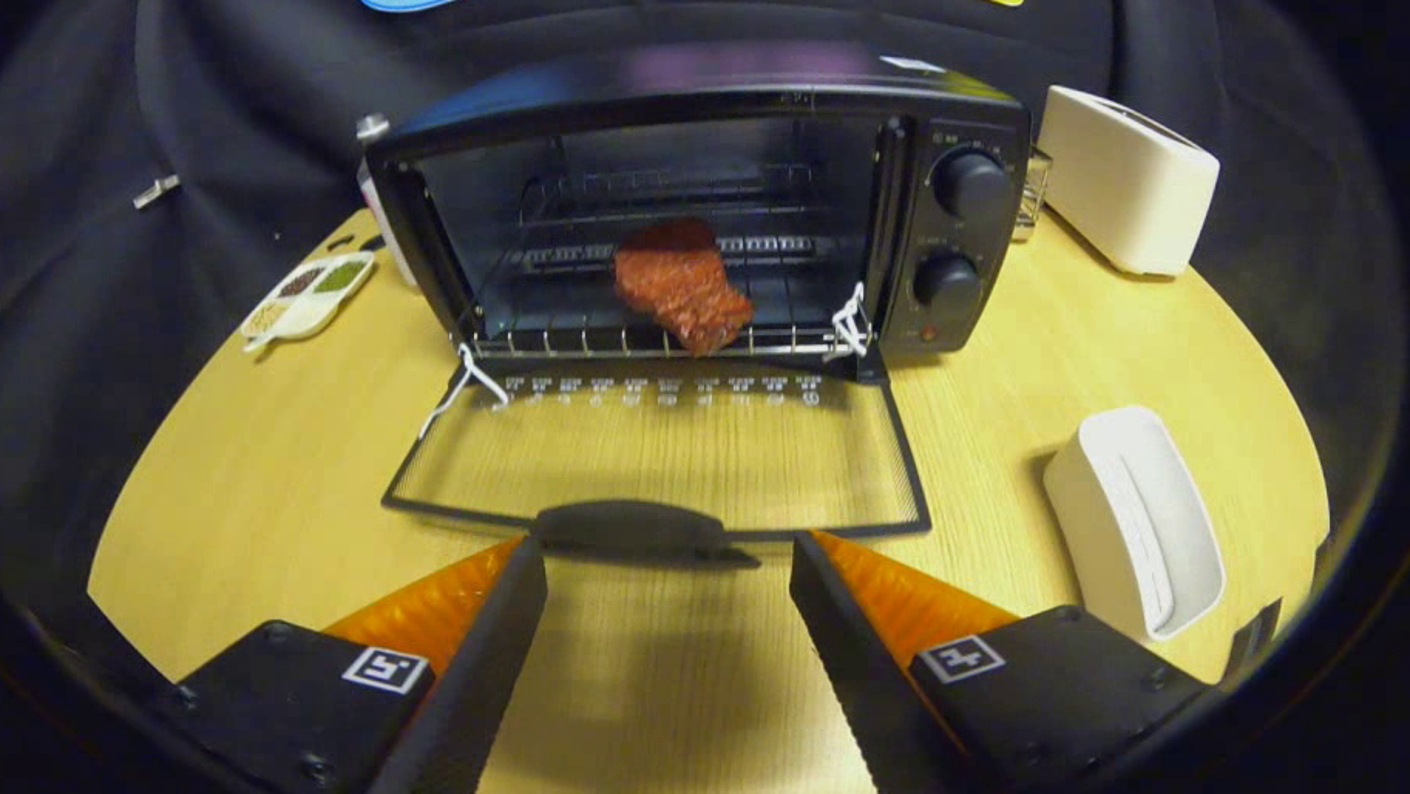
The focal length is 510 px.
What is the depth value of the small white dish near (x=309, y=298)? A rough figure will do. 445 mm
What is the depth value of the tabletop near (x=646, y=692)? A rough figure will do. 167 mm
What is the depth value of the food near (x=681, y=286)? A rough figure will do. 256 mm
